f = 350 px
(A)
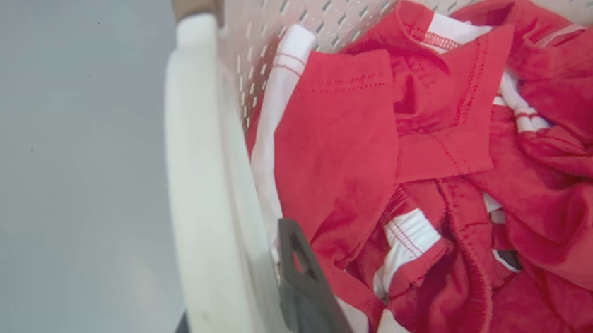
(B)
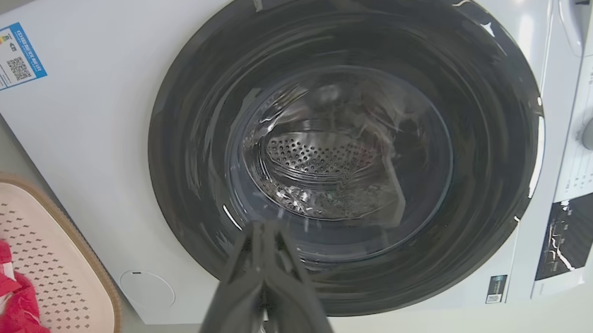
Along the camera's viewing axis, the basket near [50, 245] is 17 inches out.
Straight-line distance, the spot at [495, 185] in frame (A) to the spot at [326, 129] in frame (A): 4 inches.
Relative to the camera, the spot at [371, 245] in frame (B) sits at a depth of 22 inches.
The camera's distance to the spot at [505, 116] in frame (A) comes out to 9 inches.
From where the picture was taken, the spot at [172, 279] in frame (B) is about 25 inches away.
